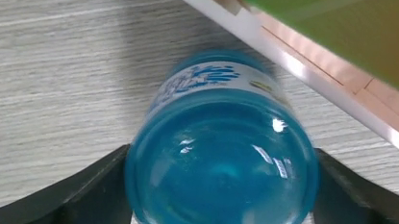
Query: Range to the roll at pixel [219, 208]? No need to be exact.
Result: ~120 mm
